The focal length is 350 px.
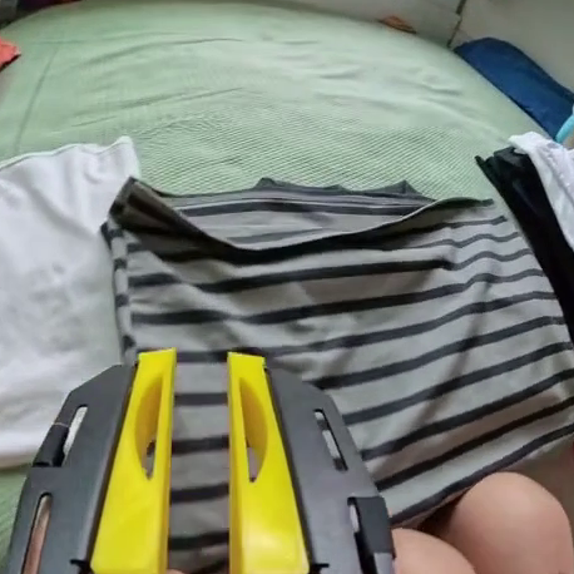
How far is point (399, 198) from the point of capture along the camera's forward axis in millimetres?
496

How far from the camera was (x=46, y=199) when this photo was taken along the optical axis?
346mm

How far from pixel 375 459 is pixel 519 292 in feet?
1.130

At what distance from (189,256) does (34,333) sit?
0.165 meters

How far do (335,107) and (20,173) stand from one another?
53.7 cm

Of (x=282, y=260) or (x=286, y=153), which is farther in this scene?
(x=286, y=153)

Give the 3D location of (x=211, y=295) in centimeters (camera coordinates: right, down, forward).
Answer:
(-6.9, 0.6, 32.1)

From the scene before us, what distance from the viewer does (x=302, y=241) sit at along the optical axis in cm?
38.6

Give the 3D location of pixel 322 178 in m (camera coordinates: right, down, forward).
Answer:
(0.051, -0.148, 0.484)

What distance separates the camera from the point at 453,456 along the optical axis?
0.309m

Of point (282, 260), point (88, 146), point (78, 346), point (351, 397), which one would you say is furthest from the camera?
point (88, 146)

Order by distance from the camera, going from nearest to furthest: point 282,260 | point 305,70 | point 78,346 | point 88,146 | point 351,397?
point 78,346 < point 351,397 < point 282,260 < point 88,146 < point 305,70

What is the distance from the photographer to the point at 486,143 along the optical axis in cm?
77.2

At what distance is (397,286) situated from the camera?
1.320 ft

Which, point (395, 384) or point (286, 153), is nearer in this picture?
point (395, 384)

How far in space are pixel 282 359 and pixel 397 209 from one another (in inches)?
11.21

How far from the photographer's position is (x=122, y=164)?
0.399 meters

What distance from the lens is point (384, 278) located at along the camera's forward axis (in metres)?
0.402

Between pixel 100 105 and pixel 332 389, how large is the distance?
22.49 inches

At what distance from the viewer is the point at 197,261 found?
1.093 ft

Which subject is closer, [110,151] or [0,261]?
[0,261]

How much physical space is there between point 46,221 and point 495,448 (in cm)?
55.0

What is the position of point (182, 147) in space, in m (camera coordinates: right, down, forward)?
(-0.133, -0.196, 0.460)
